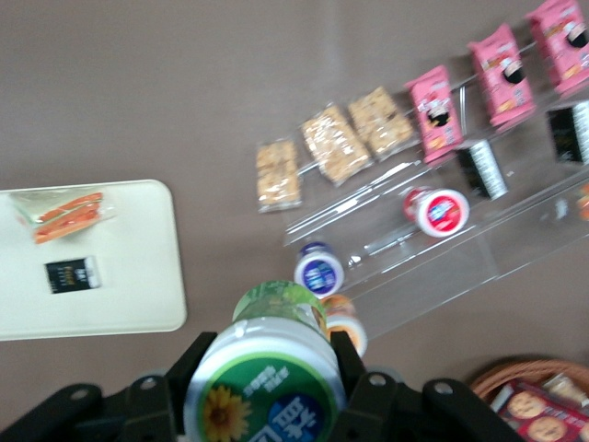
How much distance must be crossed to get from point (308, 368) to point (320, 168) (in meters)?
0.453

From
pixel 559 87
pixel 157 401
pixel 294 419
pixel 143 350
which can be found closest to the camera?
pixel 157 401

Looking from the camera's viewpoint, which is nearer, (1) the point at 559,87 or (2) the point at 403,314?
(1) the point at 559,87

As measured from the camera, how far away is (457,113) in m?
0.561

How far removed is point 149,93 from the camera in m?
0.569

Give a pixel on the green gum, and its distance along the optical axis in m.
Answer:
[266, 373], 0.114 m

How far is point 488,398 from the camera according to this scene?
619 millimetres

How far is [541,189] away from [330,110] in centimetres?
36.9

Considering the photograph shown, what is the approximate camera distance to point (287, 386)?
114 millimetres

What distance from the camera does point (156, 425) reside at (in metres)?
0.080

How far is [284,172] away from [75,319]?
463mm

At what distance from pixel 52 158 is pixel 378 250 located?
56.8 cm

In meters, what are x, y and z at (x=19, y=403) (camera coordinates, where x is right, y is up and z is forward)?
(-0.525, -0.343, 0.663)

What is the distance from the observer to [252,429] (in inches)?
4.54

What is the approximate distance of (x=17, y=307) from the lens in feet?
2.065

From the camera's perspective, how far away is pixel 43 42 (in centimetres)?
56.2

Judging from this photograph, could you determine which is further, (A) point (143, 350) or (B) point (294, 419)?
(A) point (143, 350)

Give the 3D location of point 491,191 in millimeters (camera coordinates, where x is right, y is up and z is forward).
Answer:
(242, 37, 440)
